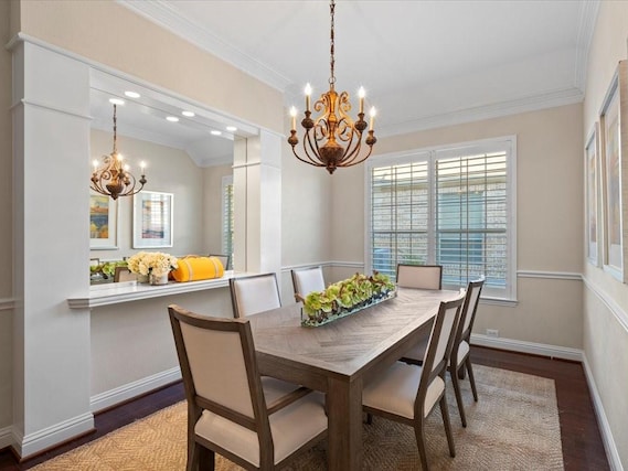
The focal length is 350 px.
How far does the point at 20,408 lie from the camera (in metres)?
2.18

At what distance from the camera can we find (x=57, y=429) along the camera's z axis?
2259 mm

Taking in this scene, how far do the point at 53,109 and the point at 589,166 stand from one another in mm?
4070

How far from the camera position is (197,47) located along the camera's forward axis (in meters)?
3.11

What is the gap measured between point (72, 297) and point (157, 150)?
3935 millimetres

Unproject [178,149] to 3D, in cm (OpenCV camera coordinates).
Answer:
(-232, -148, 606)

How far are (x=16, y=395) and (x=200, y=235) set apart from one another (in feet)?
14.1

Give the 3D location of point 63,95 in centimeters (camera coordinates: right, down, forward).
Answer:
(-160, -90, 229)

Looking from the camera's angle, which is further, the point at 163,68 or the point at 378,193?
the point at 378,193

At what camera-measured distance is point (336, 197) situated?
5232mm

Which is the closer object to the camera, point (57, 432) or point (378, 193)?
point (57, 432)

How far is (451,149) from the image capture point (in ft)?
13.8

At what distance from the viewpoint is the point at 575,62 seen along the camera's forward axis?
3.28 metres

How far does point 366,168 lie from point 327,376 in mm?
3855

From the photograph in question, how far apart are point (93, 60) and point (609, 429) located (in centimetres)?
408

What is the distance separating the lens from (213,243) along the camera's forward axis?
6321mm

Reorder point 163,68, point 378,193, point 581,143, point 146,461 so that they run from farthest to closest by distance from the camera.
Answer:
point 378,193 > point 581,143 > point 163,68 > point 146,461

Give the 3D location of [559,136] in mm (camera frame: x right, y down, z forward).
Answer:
(2596, -1051, 3554)

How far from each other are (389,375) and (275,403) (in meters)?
0.78

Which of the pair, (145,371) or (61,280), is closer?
(61,280)

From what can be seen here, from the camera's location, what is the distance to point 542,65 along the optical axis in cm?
348

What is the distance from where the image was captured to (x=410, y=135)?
179 inches

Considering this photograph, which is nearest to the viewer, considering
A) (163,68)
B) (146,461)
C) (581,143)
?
(146,461)
